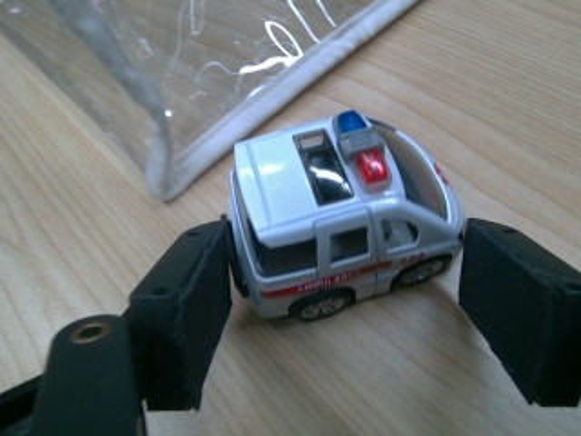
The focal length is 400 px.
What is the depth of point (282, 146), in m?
0.088
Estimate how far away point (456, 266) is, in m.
0.106
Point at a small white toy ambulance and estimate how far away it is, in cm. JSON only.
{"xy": [345, 209], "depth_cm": 7.9}
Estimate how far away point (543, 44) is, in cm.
16.5
